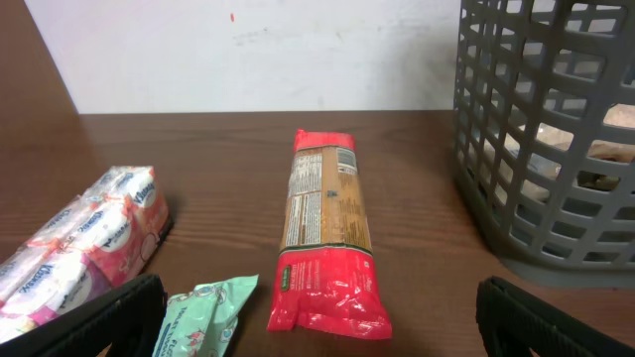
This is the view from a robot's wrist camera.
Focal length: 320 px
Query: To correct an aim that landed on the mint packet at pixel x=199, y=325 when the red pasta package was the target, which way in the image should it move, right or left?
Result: right
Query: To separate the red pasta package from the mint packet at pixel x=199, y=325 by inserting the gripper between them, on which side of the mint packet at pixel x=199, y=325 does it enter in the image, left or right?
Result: right
